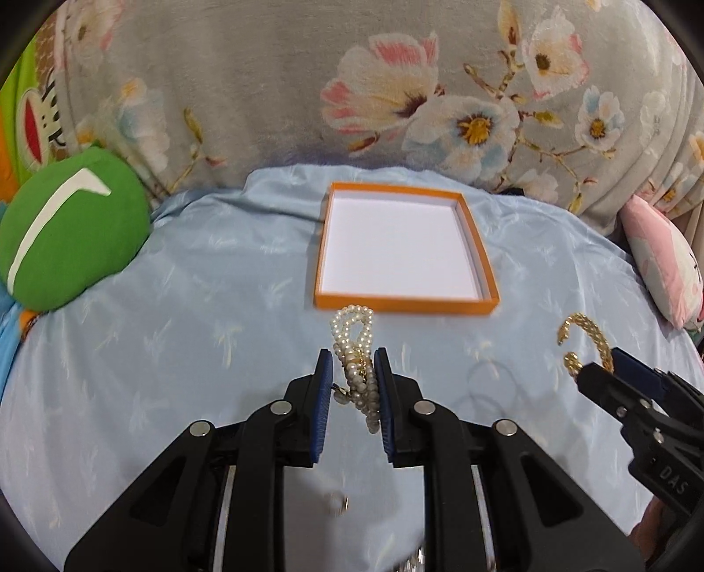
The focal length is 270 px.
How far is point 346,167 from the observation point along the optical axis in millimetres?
406

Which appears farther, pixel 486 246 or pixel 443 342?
pixel 486 246

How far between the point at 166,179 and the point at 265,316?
36.9 cm

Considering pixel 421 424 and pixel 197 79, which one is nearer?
pixel 421 424

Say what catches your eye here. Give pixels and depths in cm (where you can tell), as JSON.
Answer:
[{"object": "orange box", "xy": [405, 304], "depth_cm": 27.6}, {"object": "green cushion", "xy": [71, 229]}, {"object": "pink pillow", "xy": [660, 264]}, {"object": "floral quilt", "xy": [396, 88], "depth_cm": 32.4}, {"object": "looped pearl strand", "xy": [354, 348]}]

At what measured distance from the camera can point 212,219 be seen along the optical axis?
387 millimetres

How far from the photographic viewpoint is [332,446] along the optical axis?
18.4cm

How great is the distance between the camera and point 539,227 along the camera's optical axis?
0.401m

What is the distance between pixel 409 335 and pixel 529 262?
0.247 metres

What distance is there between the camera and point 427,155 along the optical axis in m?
0.429

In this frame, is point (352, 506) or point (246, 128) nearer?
point (352, 506)

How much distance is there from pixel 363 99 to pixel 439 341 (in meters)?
0.355

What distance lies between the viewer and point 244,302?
288mm

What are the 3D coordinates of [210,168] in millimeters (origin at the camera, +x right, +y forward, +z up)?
(-253, 403, 209)

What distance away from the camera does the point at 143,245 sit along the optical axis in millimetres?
367

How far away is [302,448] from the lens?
0.063 metres

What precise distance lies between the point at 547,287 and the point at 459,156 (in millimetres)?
269

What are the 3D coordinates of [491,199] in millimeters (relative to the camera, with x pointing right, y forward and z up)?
(245, 414, 151)
